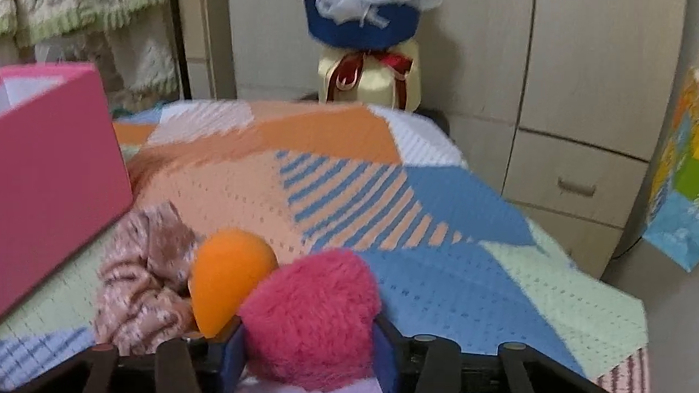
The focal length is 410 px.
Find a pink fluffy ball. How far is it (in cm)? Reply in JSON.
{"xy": [308, 320], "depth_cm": 12.7}
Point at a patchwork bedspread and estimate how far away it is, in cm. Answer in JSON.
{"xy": [375, 182], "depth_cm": 32.0}
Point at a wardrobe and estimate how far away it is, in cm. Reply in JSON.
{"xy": [548, 48], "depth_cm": 65.6}
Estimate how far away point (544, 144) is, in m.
0.777
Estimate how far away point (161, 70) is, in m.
1.160
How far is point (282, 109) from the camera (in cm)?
44.3
